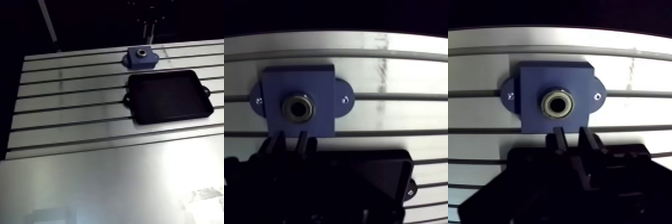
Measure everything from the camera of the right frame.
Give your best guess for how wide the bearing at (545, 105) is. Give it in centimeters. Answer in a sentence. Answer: The span of the bearing at (545, 105) from edge to edge is 3.3 centimeters.
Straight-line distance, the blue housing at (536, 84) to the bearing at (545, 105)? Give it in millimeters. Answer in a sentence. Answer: Measured point to point, the blue housing at (536, 84) and the bearing at (545, 105) are 23 millimeters apart.
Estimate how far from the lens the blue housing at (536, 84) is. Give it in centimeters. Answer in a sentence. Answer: The blue housing at (536, 84) sits 22.8 centimeters from the camera.
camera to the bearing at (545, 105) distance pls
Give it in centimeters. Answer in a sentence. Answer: Along the camera's viewing axis, the bearing at (545, 105) is 22.7 centimeters out.
